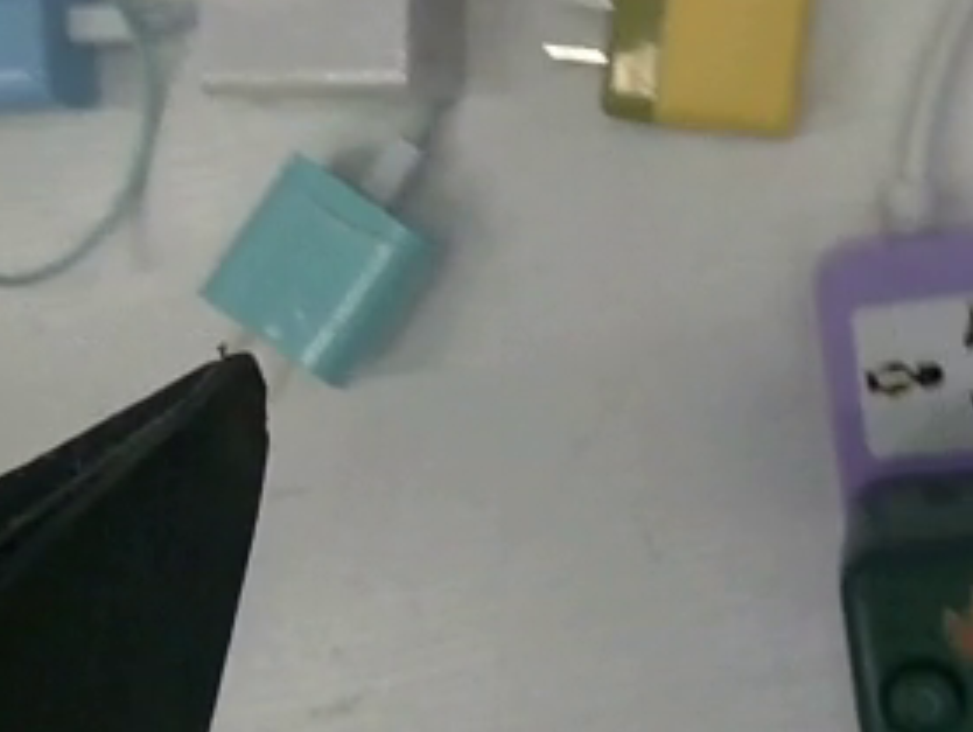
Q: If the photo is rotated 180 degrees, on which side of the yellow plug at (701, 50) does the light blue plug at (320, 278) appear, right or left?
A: Right
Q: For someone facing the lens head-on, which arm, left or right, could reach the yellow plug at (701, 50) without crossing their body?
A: Left
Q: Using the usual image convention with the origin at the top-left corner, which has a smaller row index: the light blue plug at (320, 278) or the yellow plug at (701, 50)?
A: The yellow plug
